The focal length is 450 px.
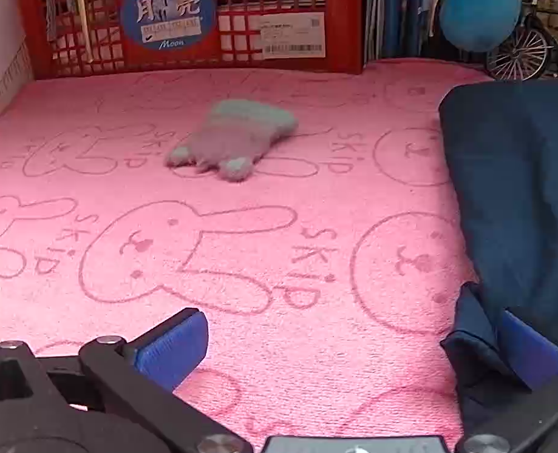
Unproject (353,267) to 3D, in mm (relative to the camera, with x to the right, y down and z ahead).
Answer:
(32, 18, 193)

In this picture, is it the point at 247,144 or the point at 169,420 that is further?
the point at 247,144

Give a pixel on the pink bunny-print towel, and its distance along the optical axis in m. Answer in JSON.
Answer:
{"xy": [113, 201], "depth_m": 0.253}

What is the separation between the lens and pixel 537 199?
169 mm

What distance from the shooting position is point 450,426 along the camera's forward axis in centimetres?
12.9

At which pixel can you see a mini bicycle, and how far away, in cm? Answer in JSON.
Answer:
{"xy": [554, 46], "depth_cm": 34.5}

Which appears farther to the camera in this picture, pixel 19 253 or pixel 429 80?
pixel 429 80

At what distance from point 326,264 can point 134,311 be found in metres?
0.086

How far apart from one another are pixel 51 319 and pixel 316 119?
0.215 meters

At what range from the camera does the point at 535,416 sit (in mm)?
62

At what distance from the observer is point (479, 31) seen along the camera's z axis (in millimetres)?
324

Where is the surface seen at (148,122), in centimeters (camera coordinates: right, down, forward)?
(-10.1, -7.7, 33.1)

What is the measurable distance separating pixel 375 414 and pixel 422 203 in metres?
0.122

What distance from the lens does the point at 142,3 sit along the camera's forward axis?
0.388m

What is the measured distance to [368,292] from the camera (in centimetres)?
18.1

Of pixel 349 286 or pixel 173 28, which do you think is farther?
pixel 173 28

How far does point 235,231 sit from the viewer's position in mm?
221

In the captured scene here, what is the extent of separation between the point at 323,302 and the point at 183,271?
2.60 inches

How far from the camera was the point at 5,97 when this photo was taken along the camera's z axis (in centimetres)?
41.1
